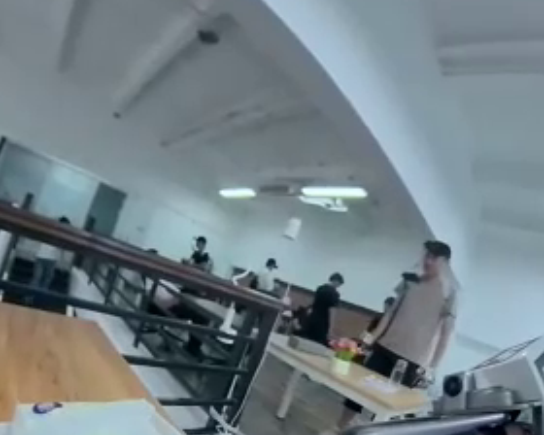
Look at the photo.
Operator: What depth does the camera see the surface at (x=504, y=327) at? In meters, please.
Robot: About 3.456 meters from the camera.
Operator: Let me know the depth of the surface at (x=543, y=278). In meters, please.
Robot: 3.380 meters or so.
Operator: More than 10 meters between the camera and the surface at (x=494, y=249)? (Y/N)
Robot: N
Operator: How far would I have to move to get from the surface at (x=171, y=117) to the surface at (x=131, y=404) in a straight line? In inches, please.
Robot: About 237.0 inches, straight-line.
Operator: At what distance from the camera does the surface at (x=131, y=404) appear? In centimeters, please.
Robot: I'd estimate 25.8 centimeters.
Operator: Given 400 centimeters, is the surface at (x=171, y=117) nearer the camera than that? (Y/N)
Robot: N
